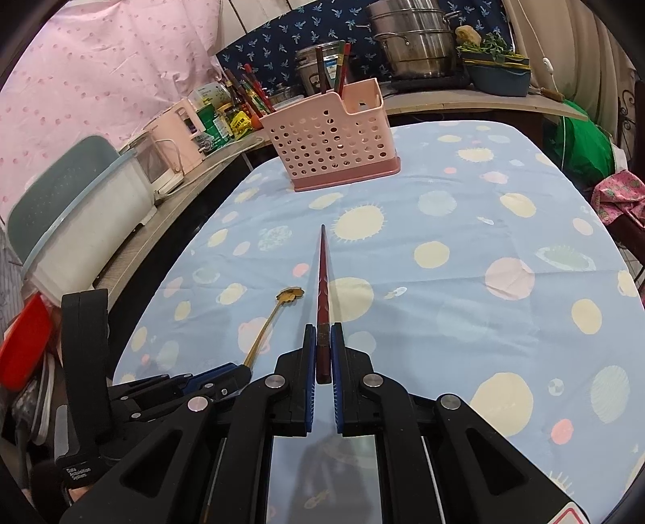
Prompt: Any idea how far point (405, 241) is from point (124, 389)?
A. 101 mm
B. 170 mm
C. 288 mm
Response: C

Prompt: Of point (124, 389) and point (186, 146), which has the smaller depth?
A. point (124, 389)
B. point (186, 146)
Response: A

Prompt: For the log: distance between point (171, 450) and point (186, 146)?
A. 884 mm
B. 3042 mm
C. 1640 mm
D. 5642 mm
Response: A

Prompt: What's the distance between point (387, 321) and point (408, 69)?
A. 835 mm
B. 1557 mm
Response: A

Prompt: Find the difference in distance from the camera, point (408, 69) versus point (405, 241).
A. 193 mm
B. 340 mm
Response: B

